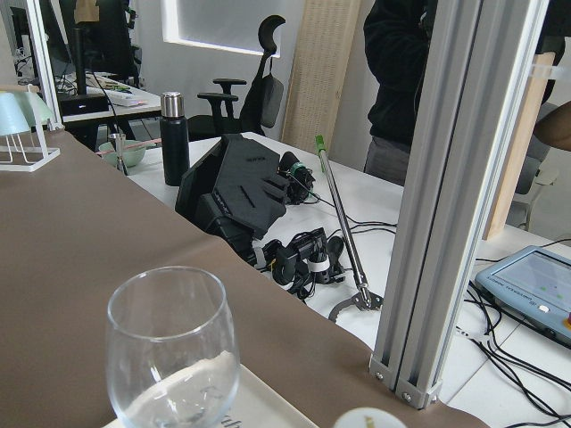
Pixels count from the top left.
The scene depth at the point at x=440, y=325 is 0.359 metres.
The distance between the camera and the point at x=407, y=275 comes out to 0.369 metres.
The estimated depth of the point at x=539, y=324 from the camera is 0.663 metres.
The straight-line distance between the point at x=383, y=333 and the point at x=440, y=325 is 0.068 metres.
